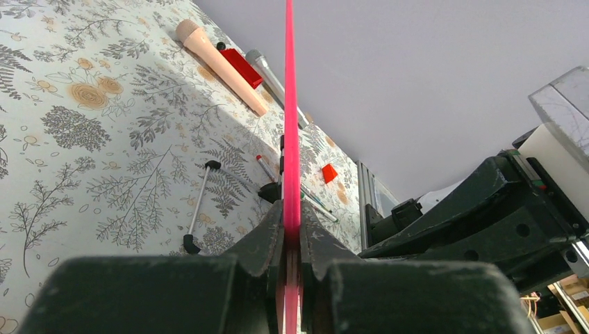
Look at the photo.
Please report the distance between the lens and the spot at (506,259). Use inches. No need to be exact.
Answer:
6
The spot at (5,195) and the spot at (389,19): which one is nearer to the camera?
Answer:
spot at (5,195)
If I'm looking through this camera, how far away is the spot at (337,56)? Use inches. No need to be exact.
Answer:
32
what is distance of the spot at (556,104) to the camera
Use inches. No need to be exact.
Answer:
5
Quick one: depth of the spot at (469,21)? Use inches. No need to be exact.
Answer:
28
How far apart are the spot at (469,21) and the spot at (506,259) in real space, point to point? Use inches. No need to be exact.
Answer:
30
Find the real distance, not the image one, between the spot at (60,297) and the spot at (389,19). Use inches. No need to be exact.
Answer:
34
